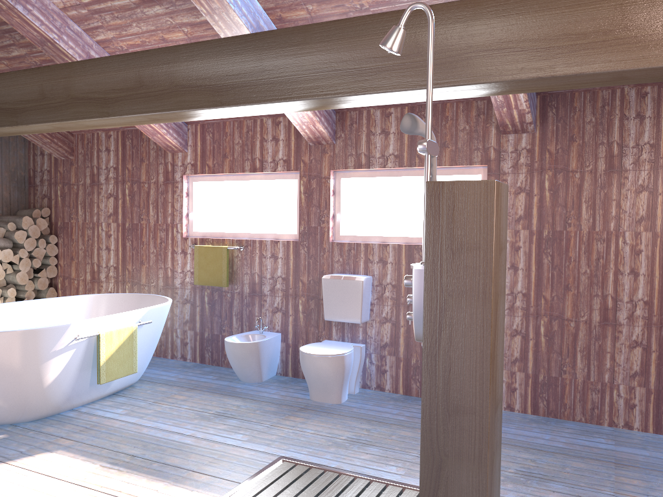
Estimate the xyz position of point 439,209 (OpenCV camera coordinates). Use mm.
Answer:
(401, -145, 2124)

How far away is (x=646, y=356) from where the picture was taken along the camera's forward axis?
3.68 meters

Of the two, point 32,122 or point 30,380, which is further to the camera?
point 32,122

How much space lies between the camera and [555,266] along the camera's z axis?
3903 millimetres

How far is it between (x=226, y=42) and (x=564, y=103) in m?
2.24

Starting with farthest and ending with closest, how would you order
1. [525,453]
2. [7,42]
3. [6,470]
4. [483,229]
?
[7,42], [525,453], [6,470], [483,229]

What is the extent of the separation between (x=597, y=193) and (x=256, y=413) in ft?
8.94

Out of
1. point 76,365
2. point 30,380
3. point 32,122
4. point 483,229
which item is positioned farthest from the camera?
point 32,122

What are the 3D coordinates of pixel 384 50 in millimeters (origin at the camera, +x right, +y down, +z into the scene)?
(269, -997, 2893)

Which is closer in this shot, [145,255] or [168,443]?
[168,443]

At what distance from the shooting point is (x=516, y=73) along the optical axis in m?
2.62

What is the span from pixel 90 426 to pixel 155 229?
7.54 feet

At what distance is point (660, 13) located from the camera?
2.36m

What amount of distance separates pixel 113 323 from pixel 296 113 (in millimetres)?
2010

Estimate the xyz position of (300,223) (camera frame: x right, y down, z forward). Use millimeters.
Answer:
(-257, -208, 4801)

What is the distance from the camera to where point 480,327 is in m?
2.07

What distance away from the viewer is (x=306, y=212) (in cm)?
477

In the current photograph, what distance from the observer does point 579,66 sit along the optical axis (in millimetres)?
2504

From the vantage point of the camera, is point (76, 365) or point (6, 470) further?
point (76, 365)

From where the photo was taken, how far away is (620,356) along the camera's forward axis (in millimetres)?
3743

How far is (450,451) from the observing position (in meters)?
2.13

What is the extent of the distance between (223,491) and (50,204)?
4546mm

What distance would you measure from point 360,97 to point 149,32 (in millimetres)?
1989
